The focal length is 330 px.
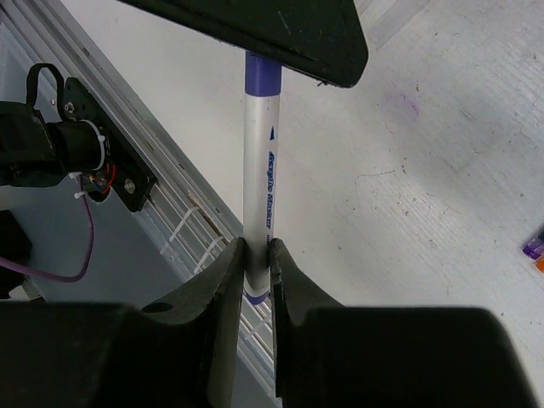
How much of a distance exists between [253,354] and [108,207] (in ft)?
0.956

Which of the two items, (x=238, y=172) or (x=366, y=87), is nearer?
(x=366, y=87)

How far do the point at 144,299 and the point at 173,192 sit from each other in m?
0.190

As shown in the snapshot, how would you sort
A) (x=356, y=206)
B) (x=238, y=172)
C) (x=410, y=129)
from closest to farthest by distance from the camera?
1. (x=410, y=129)
2. (x=356, y=206)
3. (x=238, y=172)

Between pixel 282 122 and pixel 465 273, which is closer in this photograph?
pixel 465 273

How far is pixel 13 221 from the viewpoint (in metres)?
0.674

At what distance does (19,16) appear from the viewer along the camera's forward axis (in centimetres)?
49.1

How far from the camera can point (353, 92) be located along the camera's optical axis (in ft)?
0.828

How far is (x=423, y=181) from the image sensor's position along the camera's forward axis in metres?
0.241

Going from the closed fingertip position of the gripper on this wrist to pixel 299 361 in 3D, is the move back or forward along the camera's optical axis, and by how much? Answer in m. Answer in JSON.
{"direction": "back", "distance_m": 0.102}

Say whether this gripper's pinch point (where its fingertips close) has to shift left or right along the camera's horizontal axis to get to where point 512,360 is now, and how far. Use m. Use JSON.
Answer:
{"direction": "right", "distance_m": 0.030}

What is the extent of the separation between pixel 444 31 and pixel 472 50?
0.83 inches

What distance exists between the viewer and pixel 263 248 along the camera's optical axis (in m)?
0.143

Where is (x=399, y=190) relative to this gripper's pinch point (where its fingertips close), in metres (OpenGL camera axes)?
(0.103, 0.030, -0.102)

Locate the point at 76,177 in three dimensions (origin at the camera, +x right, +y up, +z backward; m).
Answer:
(-0.298, 0.049, -0.504)

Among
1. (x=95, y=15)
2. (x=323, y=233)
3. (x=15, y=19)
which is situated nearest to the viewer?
(x=323, y=233)

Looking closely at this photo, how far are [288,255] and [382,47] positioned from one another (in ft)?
0.610

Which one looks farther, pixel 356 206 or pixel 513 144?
pixel 356 206

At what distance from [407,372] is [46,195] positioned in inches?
27.13

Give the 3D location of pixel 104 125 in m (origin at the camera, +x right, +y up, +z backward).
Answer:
(-0.216, 0.107, -0.424)

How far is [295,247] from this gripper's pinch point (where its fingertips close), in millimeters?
171

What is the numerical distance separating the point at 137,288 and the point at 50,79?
1.094ft

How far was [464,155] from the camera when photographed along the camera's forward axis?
22.2 cm

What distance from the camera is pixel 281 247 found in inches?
5.18

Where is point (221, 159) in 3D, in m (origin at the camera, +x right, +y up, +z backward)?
(-0.052, 0.051, -0.341)

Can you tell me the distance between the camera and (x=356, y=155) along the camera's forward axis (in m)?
0.263

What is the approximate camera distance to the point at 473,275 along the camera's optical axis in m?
0.237
